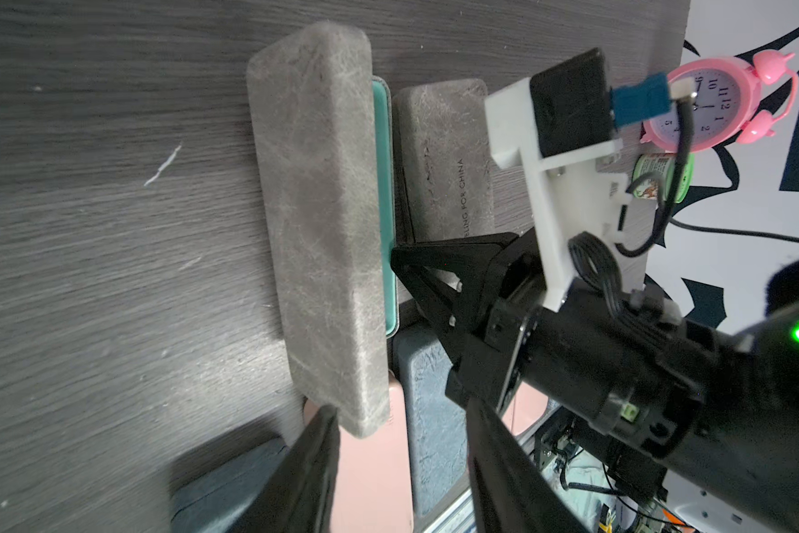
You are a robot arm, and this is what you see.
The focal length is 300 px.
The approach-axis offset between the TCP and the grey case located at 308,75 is 2.6 inches.
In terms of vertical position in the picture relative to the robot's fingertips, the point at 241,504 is further down.
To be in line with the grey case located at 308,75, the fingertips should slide 1.3 inches left.
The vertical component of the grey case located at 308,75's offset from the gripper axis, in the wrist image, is 3.6 inches up.
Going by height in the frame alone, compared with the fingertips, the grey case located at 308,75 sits higher.
